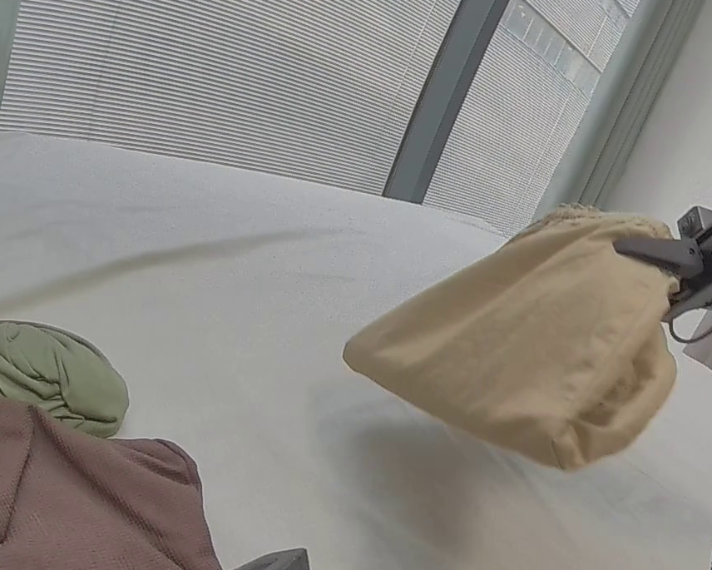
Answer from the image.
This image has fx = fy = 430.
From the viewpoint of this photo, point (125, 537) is 22.3 cm away.
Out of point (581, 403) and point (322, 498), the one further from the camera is point (322, 498).
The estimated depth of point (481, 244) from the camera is 133.1 cm.
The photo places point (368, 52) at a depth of 139.5 cm.
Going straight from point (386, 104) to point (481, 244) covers 62.5 cm.
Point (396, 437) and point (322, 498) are 10.8 cm apart.
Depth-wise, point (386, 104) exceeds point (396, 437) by 112.7 cm.
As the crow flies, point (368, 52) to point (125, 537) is 149.2 cm.
